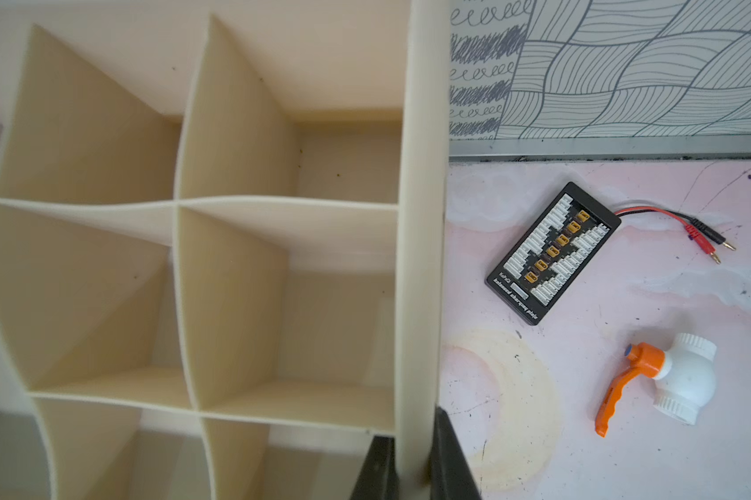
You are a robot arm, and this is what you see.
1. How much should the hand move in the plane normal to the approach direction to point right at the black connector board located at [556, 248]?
157 mm right / 44 mm down
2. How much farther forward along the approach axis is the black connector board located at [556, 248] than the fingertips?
233 mm
